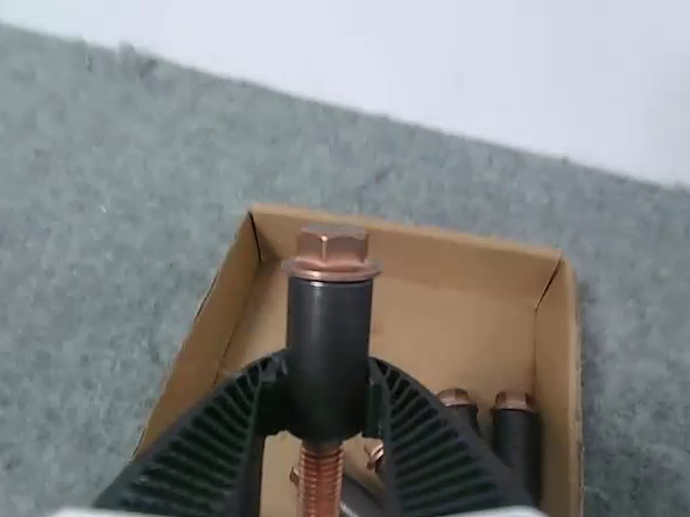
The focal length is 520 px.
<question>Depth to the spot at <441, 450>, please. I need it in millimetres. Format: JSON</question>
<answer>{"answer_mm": 89}</answer>
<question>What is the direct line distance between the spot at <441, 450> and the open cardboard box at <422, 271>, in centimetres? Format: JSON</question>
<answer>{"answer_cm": 18.9}</answer>
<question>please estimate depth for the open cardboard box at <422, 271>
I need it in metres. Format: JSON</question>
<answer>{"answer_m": 0.275}</answer>
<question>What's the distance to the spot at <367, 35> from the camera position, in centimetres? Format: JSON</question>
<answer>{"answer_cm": 33.2}</answer>
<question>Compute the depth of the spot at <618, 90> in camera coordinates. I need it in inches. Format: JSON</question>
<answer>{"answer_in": 11.4}</answer>
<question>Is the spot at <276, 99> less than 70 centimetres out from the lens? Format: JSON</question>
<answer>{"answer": true}</answer>
